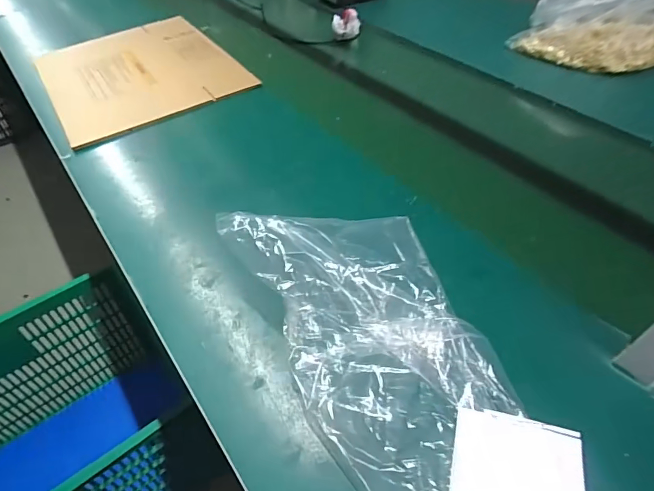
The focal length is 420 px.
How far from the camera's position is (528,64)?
3.543 feet

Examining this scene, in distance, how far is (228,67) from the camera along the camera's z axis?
97.1 cm

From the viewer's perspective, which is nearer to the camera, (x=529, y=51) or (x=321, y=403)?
(x=321, y=403)

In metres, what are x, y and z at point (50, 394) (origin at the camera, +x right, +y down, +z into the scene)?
(-0.767, 0.412, 1.068)

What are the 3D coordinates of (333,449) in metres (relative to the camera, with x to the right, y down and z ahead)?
(0.006, 0.205, 0.413)

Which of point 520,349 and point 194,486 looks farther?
point 194,486

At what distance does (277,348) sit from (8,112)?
223.9 cm

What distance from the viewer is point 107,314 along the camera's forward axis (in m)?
1.073

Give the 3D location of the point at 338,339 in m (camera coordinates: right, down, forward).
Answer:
(0.012, 0.112, 0.499)

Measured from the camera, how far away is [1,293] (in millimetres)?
1405

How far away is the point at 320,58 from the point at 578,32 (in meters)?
0.568

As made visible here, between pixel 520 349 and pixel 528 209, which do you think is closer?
pixel 520 349

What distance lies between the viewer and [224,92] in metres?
0.915

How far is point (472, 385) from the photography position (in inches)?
18.18

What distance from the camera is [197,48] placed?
3.412 ft

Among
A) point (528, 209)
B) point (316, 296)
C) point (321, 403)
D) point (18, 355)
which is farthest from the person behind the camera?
point (18, 355)

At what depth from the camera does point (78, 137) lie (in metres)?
0.798

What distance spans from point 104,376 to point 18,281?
0.603 m

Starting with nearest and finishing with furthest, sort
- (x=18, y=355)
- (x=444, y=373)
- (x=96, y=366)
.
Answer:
1. (x=444, y=373)
2. (x=18, y=355)
3. (x=96, y=366)

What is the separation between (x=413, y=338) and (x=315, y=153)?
0.444 meters

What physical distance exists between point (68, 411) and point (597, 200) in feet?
4.417

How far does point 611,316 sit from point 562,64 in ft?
2.051

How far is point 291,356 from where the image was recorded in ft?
1.548
